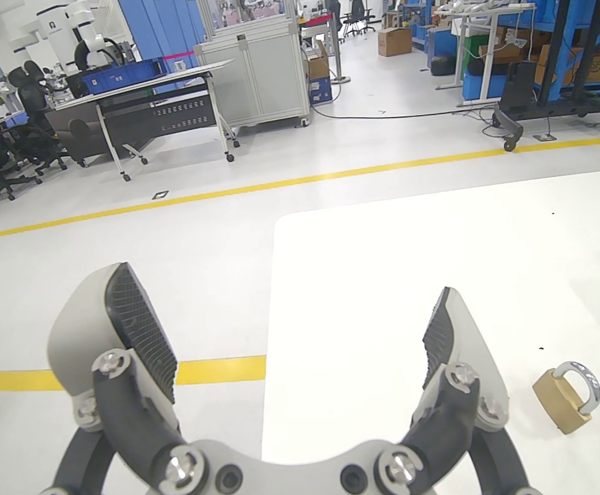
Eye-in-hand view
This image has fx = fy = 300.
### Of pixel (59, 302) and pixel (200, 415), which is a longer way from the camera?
pixel (59, 302)

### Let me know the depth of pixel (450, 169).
roughly 2.00 metres

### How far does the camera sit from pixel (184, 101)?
roughly 2.67 metres

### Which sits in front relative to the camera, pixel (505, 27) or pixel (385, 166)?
pixel (385, 166)

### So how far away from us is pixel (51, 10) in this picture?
roughly 2.88 metres

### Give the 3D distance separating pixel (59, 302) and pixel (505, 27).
roughly 4.18 metres

